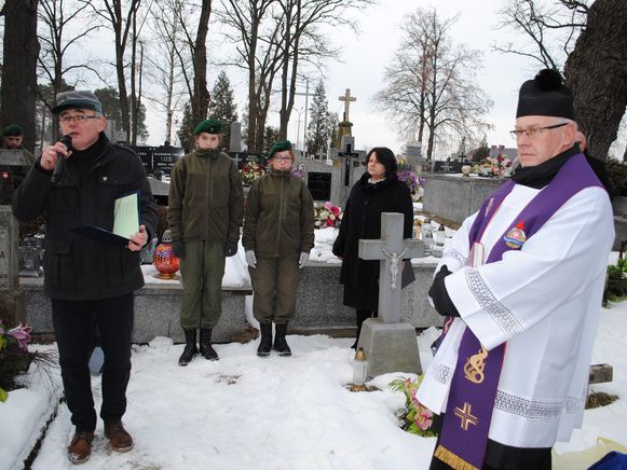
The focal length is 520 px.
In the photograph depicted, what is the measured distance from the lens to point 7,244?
14.4 feet

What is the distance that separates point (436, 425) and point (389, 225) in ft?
7.80

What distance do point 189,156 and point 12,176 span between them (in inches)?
113

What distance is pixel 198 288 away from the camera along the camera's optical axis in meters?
4.68

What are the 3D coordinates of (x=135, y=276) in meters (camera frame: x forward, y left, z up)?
(3.11, 1.05, -0.25)

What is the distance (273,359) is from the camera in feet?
15.7

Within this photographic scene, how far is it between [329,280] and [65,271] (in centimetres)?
317

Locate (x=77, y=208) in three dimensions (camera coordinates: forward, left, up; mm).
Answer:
(2966, 1326, 148)

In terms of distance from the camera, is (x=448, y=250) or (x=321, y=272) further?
(x=321, y=272)

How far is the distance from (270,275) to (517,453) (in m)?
3.27

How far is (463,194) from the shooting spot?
13729 mm

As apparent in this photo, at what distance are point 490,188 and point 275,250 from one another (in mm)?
9225

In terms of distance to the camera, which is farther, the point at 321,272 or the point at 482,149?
the point at 482,149

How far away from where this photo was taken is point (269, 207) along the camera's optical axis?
190 inches

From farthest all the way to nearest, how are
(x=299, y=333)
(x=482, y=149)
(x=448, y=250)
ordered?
1. (x=482, y=149)
2. (x=299, y=333)
3. (x=448, y=250)

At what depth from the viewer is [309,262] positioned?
570 cm

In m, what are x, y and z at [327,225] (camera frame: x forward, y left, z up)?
(7.47, -0.20, 0.13)

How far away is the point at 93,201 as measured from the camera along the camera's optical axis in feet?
9.78

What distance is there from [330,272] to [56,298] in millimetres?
3163

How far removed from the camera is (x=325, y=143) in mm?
53799

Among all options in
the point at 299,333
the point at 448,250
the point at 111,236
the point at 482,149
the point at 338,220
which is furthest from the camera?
the point at 482,149

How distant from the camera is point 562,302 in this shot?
179cm

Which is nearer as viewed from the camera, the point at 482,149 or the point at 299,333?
the point at 299,333
